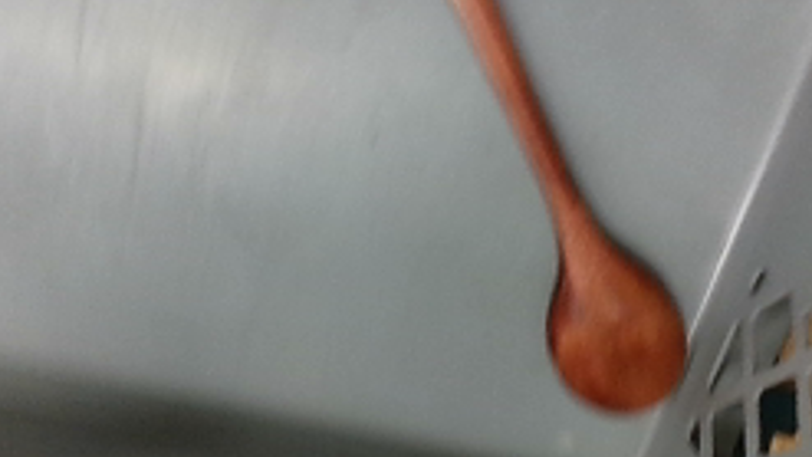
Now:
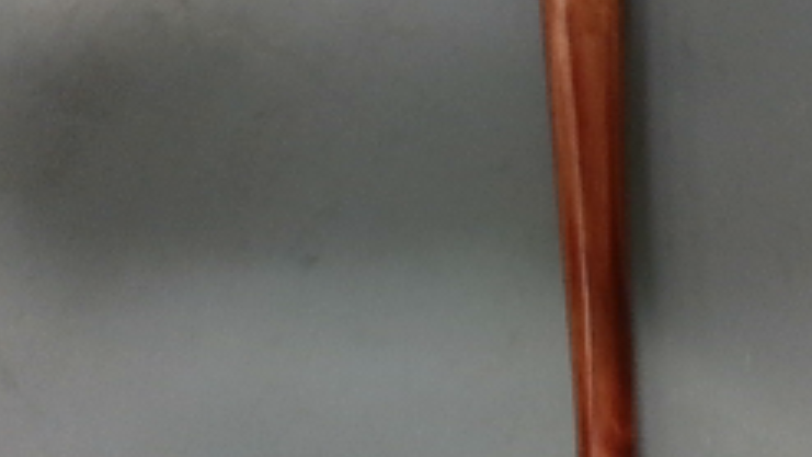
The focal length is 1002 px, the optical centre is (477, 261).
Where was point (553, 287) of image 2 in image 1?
[500, 102]
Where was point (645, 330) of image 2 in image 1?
[555, 109]
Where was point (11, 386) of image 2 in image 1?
[255, 240]
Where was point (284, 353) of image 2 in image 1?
[379, 181]
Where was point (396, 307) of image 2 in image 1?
[425, 139]
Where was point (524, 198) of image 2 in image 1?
[469, 62]
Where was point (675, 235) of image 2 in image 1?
[552, 54]
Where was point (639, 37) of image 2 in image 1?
out of view
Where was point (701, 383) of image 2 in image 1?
[594, 127]
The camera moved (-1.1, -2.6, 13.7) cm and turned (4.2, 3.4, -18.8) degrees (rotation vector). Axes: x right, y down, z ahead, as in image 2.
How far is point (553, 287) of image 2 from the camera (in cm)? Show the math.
Match in image 1: (500, 102)
Lens distortion: small
Without the rotation = (500, 102) rotated by (-4.2, -3.4, 18.8) degrees = (479, 181)
Disparity in y = 181 - 287 = -106 px
Pixels from centre = 181 - 261 = -80 px
Depth = (focal length * move down - pixels from centre * move ahead) / disparity = (1002 * (-2.6) - (-80) * 13.7) / (-106) = (-2605.2 - (-1096)) / (-106) = -1509.2 / (-106) = 14.2 cm
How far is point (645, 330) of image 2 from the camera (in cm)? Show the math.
Match in image 1: (555, 109)
Lens distortion: small
Without the rotation = (555, 109) rotated by (-4.2, -3.4, 18.8) degrees = (528, 206)
Disparity in y = 206 - 330 = -124 px
Pixels from centre = 206 - 261 = -55 px
Depth = (focal length * move down - pixels from centre * move ahead) / disparity = (1002 * (-2.6) - (-55) * 13.7) / (-124) = (-2605.2 - (-753.5)) / (-124) = -1851.7 / (-124) = 14.9 cm
